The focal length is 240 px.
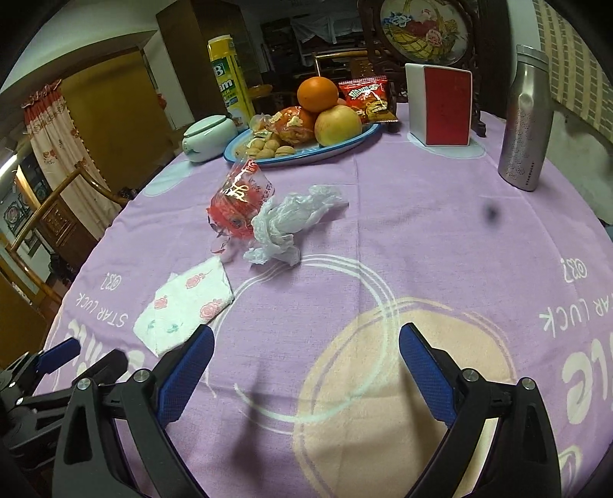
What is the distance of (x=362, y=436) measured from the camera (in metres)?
0.112

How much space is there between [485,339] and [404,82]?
46.1 centimetres

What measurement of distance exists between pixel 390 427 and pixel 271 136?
45.4 centimetres

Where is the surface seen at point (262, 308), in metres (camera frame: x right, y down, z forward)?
(-0.038, 0.040, 0.191)

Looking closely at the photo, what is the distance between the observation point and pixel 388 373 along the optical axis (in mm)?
135

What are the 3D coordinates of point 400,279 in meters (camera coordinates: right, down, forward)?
(0.075, 0.015, 0.181)

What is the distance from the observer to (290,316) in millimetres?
181

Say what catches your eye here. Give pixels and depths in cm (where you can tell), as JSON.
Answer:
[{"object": "crumpled clear-and-red wrapper", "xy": [240, 203]}, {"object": "yellow canister", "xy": [230, 88], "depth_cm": 42.7}, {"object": "crumpled white plastic bag", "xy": [291, 224], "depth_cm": 19.9}, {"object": "red-and-white box", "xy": [441, 104], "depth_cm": 26.9}, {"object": "steel bottle", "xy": [527, 123]}]

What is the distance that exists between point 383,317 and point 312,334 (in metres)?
0.054

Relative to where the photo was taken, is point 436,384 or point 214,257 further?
point 214,257

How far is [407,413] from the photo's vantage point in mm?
115

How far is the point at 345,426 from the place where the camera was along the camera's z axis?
11.8cm

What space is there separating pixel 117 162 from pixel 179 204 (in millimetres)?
1874

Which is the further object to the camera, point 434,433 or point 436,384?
point 434,433

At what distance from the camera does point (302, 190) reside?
11.61 inches

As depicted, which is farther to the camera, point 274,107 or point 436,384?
point 274,107

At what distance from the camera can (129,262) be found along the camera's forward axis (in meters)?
0.286

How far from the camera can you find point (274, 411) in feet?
0.438
